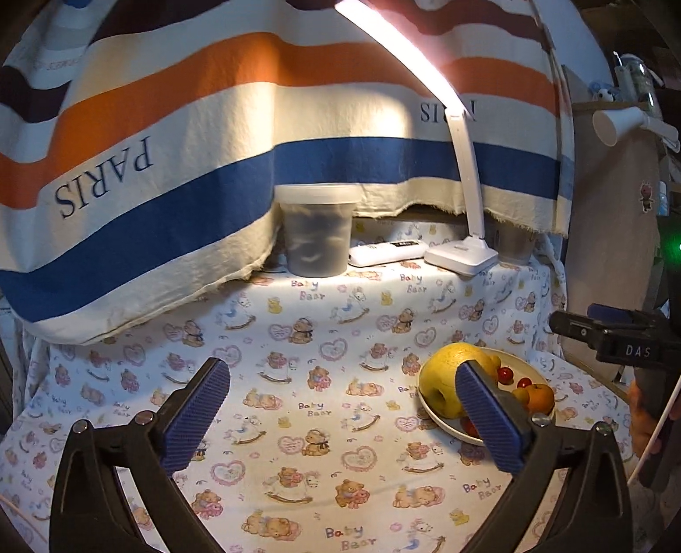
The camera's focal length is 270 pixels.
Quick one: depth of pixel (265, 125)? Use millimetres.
about 234 millimetres

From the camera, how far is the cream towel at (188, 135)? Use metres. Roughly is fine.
about 0.20 metres

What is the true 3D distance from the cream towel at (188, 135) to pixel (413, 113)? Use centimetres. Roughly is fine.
about 31 centimetres

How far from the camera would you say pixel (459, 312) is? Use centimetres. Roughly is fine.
about 36 centimetres

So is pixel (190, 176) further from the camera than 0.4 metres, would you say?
no

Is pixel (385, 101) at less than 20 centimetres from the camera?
no

